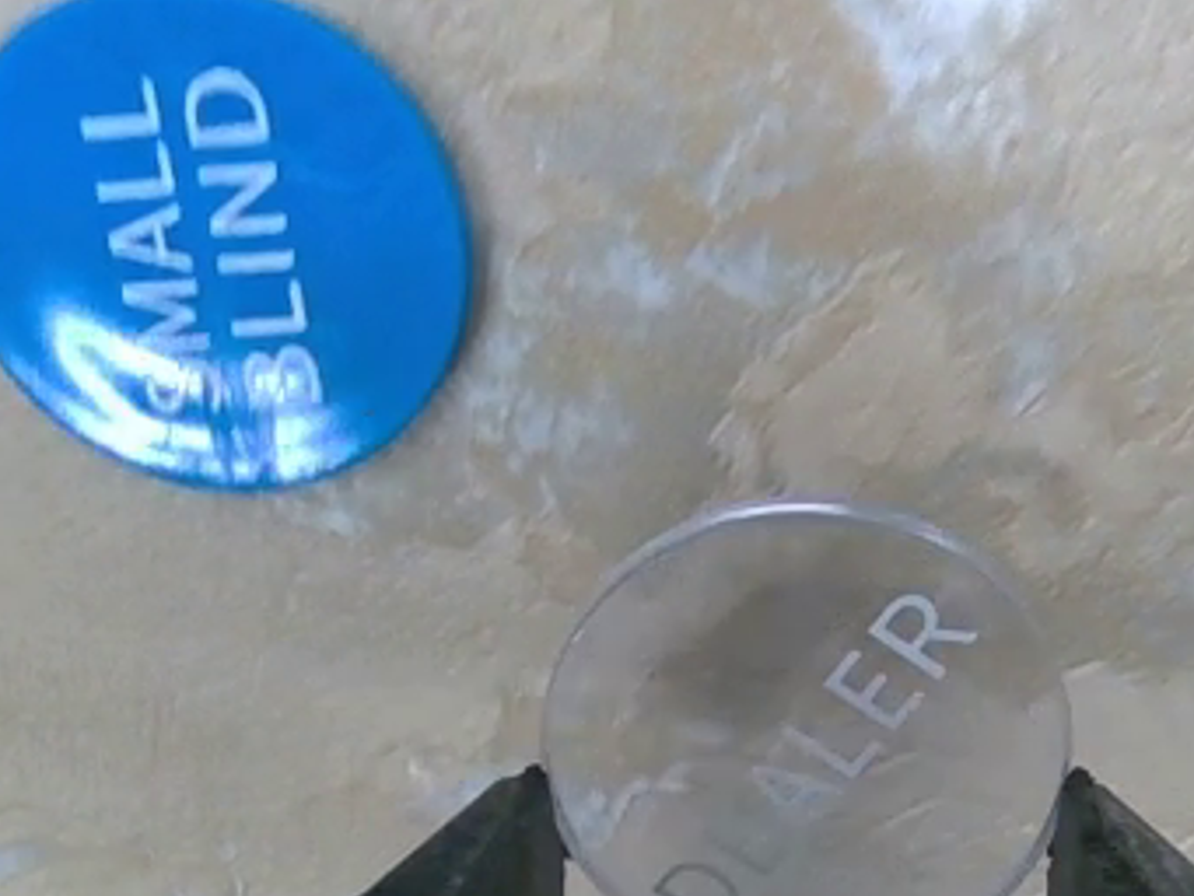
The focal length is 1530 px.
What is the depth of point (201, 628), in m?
0.171
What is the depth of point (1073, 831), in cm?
13.2
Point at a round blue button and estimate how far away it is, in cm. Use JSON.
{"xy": [211, 246], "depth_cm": 14.7}
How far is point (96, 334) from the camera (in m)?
0.150
